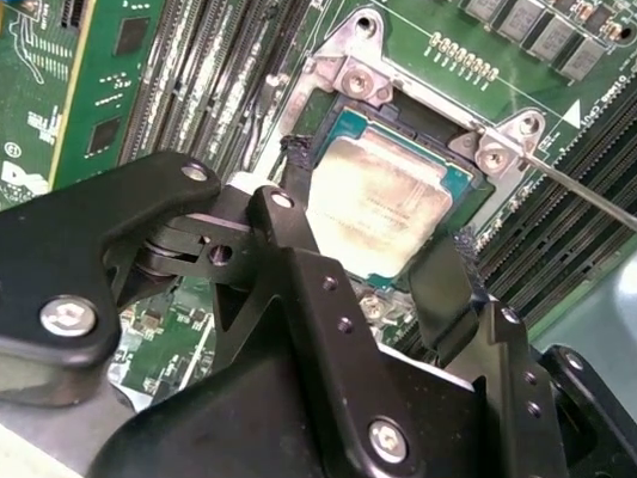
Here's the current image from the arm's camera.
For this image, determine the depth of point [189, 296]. It's 7.4 inches away.
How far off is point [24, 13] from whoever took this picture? About 5.2 inches.
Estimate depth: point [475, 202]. Looks like 6.1 inches.
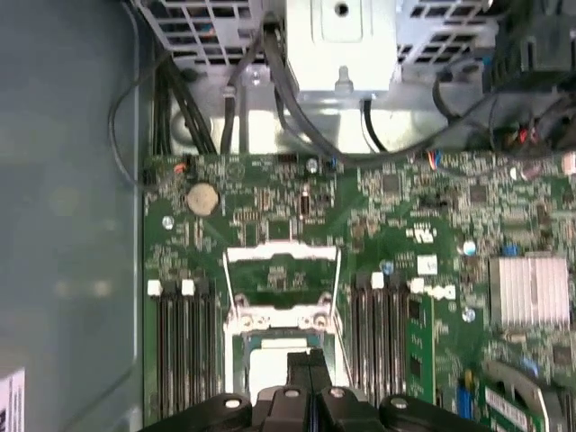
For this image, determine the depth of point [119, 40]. It's 8.1 inches away.
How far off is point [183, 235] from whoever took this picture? About 9.1 inches.
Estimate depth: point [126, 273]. Looks like 8.4 inches.
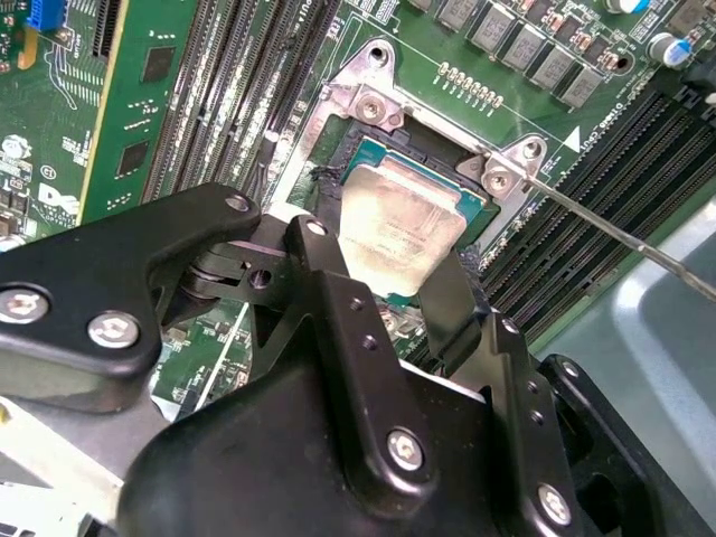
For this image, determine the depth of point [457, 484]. It's 2.8 inches away.
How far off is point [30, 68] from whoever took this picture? About 5.2 inches.
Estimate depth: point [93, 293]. Looks like 2.6 inches.
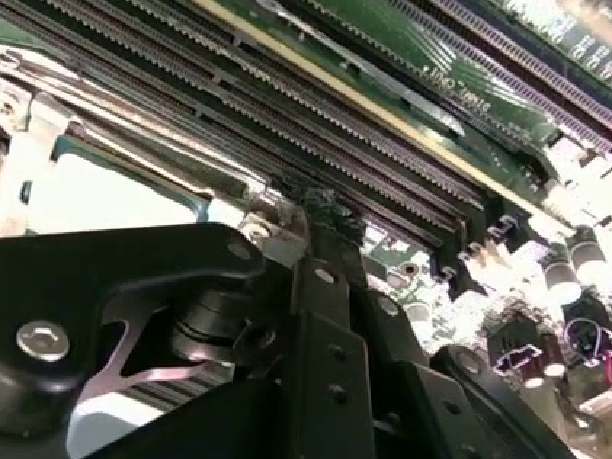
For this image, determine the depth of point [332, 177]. It's 5.8 inches away.
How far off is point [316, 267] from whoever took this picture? About 4.8 inches.
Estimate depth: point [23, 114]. Looks like 5.4 inches.
